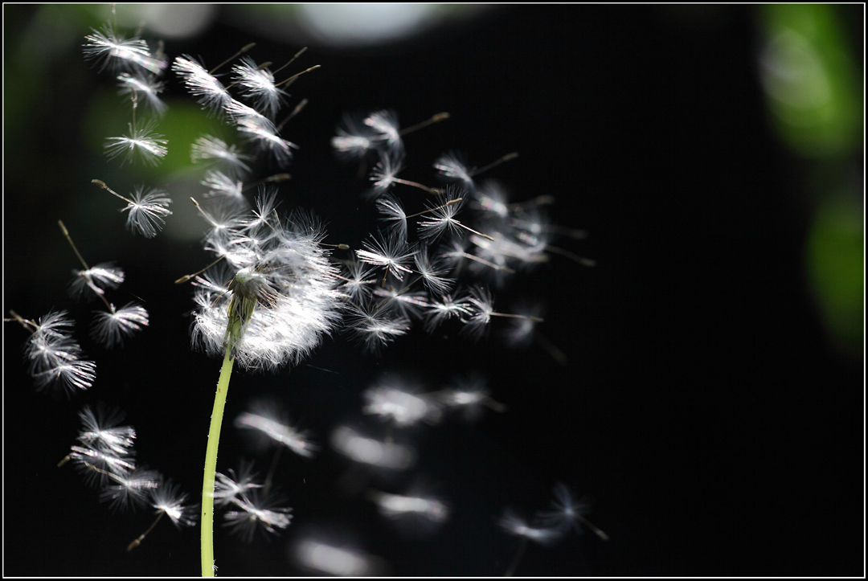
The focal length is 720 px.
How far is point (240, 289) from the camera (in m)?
0.100
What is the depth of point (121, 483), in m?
0.119
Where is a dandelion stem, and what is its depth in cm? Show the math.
Location: (213, 464)
Opposite edges: (202, 576), (228, 345)
Span in the image = sqrt((228 - 202)^2 + (576 - 345)^2) = 232 px
True span ≈ 3.3 cm
Depth = focal length * true span / span in the image = 720 * 3.3 / 232 = 10.2 cm
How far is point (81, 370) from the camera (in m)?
0.117
